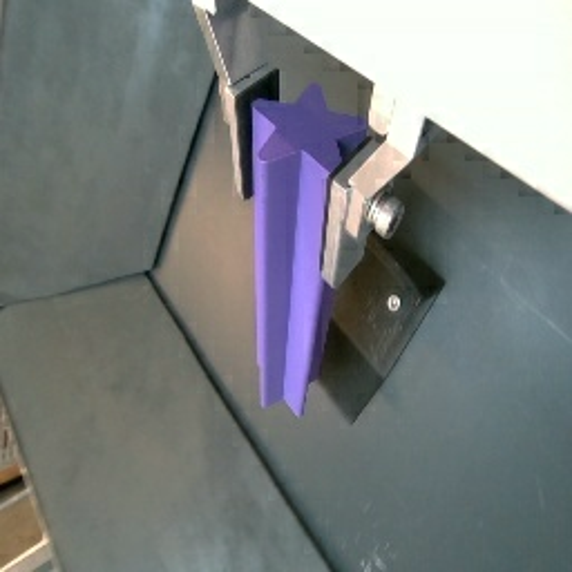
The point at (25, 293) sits 47.4 cm from the camera.
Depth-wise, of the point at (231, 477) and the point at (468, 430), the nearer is the point at (468, 430).
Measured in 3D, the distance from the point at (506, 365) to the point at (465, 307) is 4.0 cm.
